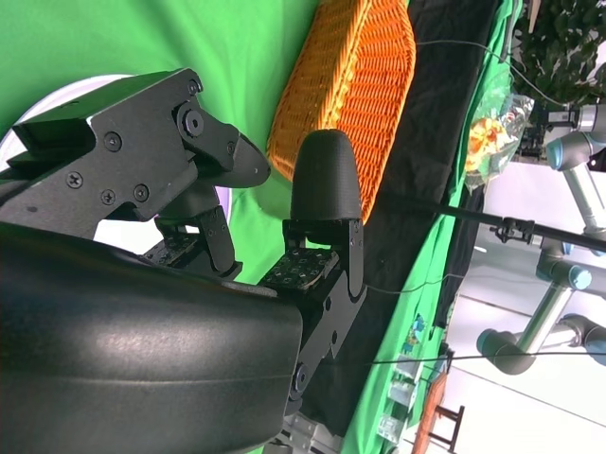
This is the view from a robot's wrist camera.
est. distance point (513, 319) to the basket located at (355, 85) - 1.608 metres
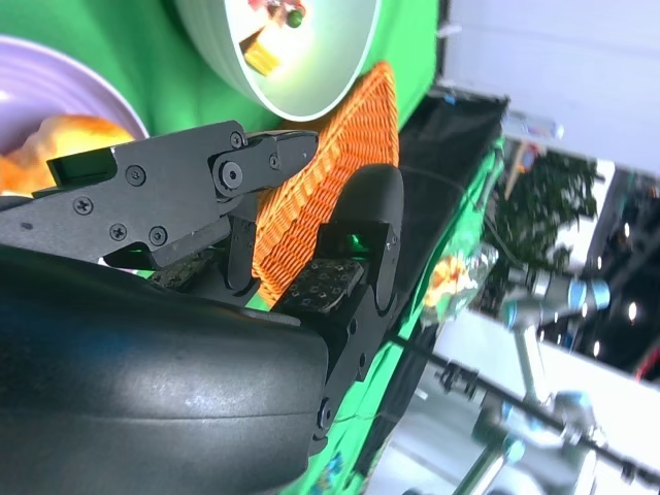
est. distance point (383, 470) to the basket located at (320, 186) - 1.589 metres
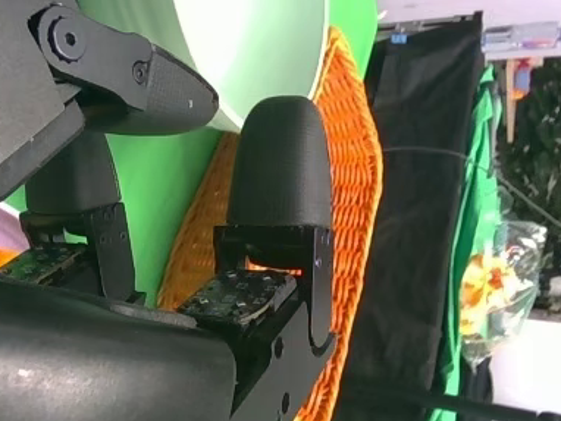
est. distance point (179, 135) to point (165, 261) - 0.089 metres
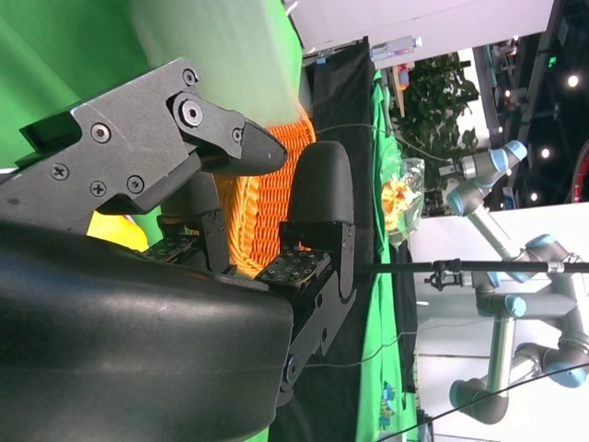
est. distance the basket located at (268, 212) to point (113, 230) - 0.264 metres
